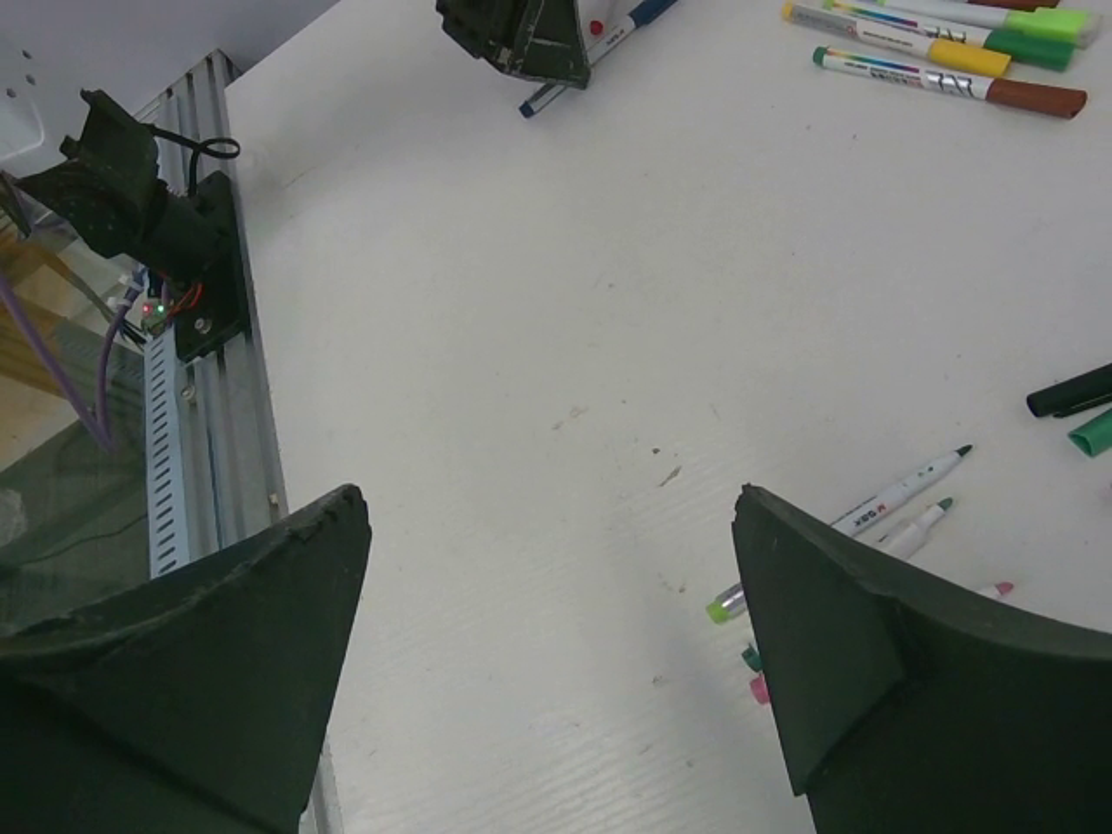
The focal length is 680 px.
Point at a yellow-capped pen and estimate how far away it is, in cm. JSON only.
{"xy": [959, 56], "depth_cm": 35.5}
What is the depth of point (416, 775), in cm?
34.1
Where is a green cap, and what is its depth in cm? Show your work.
Pixel: (1029, 51)
Opposite edges: (987, 39), (1071, 58)
Size in the image = √((1071 − 987)² + (58 − 39)²) = 86 px
True size ≈ 4.1 cm
Depth = focal length × true size ÷ size in the image = 680 × 4.1 ÷ 86 = 32.4 cm
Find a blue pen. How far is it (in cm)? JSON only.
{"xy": [546, 91], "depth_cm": 48.2}
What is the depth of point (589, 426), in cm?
37.4
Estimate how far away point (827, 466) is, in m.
0.32
